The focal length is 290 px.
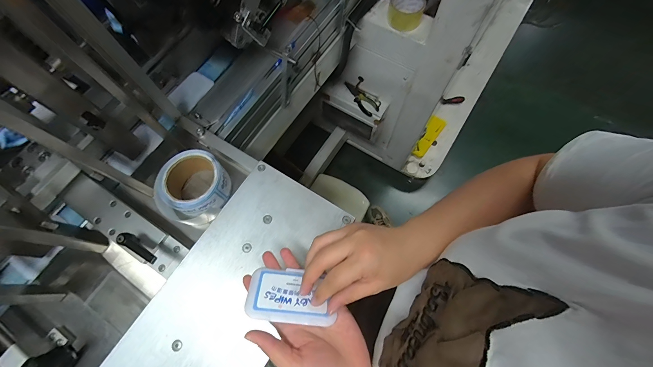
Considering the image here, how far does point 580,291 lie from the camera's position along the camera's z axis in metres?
0.180

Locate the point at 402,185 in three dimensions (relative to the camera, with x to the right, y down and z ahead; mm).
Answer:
(376, 11, 1421)

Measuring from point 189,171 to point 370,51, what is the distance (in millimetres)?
613

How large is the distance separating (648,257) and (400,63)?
2.421ft

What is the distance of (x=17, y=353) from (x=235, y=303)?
0.884ft

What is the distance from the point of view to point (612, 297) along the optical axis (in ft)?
0.544

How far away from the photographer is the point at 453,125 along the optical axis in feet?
4.615

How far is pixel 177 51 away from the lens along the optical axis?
60.7cm

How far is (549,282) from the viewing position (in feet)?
0.637

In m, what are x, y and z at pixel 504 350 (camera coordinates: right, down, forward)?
(0.121, 0.114, 0.195)

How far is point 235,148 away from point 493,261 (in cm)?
40.9

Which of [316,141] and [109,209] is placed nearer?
[109,209]

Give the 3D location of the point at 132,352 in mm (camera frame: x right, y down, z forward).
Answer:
(-252, 219, 372)

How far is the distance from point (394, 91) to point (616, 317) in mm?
851

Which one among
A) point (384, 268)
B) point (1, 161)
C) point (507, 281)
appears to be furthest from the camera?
point (1, 161)

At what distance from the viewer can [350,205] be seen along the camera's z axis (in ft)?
3.896

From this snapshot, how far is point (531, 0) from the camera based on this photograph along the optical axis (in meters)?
1.666

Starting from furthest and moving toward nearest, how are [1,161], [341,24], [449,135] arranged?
1. [449,135]
2. [341,24]
3. [1,161]

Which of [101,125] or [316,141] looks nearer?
[101,125]

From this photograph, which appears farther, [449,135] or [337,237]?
[449,135]

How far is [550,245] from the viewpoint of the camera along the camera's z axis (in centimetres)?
20.9

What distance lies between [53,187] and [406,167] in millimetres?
1190

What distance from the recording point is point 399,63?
80.0 centimetres
